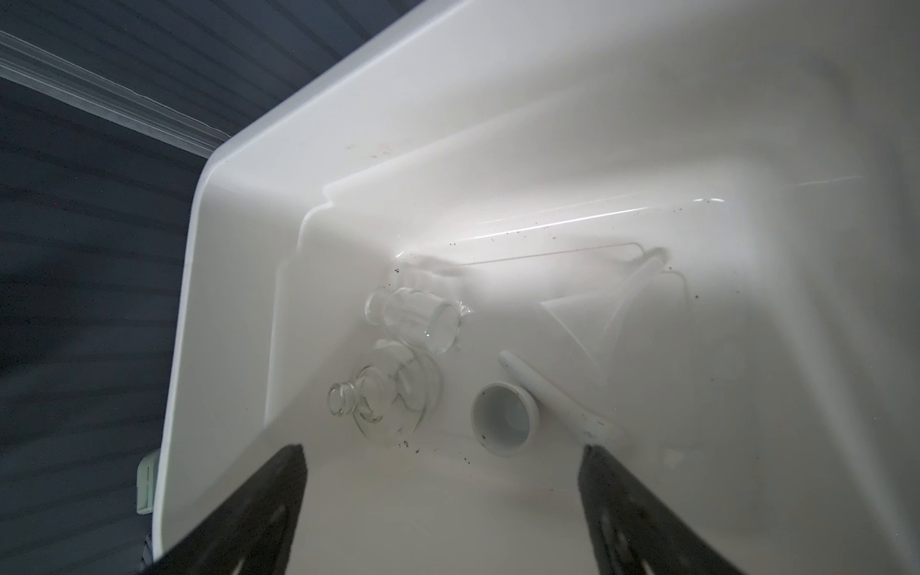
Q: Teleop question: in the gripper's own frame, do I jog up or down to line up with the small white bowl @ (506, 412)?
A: down
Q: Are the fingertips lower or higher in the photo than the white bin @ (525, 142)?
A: Lower.
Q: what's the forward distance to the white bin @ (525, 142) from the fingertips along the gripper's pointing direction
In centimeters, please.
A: 11.1
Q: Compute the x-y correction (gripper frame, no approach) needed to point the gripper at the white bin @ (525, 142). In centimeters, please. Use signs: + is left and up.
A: -4.3, 7.3
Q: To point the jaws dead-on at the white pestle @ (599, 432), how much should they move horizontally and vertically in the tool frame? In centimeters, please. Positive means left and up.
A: -10.5, -9.3
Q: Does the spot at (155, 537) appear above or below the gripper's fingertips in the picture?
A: Below.
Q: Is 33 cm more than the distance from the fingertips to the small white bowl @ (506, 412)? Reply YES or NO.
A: YES.
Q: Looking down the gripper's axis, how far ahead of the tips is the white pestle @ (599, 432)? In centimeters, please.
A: 8.5
